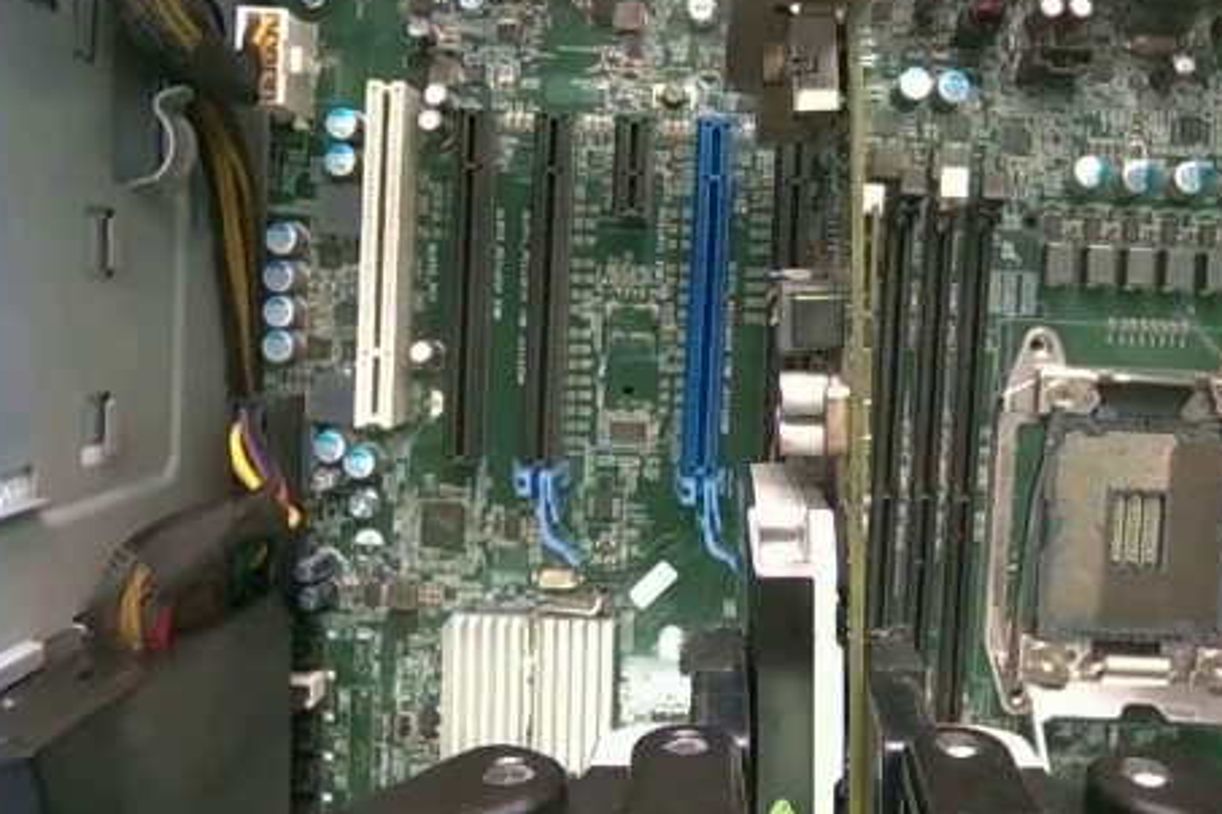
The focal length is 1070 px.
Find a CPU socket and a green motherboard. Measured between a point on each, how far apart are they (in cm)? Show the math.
CPU socket: pixel (1134, 529), depth ≈ 28.0 cm
Green motherboard: pixel (584, 357), depth ≈ 27.7 cm
Gap in the image plane ≈ 15.2 cm
Depth gap = 28.0 − 27.7 = 0.3 cm
Total distance = √(gap in the image plane² + depth gap²) = √(15.2² + 0.3²) = 15.2 cm
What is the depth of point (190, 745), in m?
0.211
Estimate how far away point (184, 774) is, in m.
0.208
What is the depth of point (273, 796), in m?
0.252
